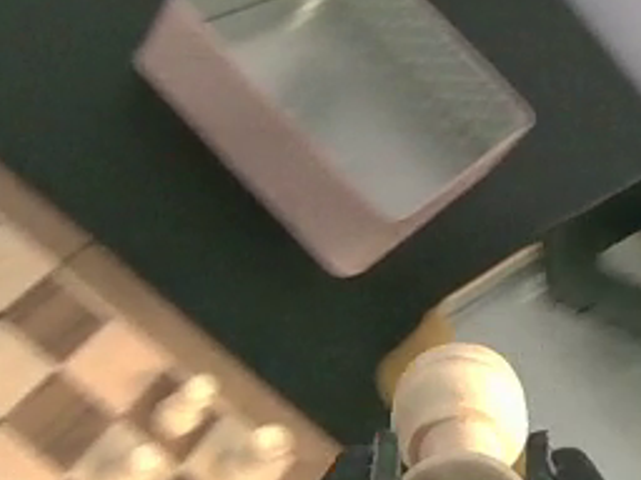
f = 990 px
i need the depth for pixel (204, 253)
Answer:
485 millimeters.
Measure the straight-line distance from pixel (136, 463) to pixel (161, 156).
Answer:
182 millimeters.
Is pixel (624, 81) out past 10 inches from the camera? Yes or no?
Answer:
Yes.
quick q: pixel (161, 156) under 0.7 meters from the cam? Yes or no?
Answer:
Yes.
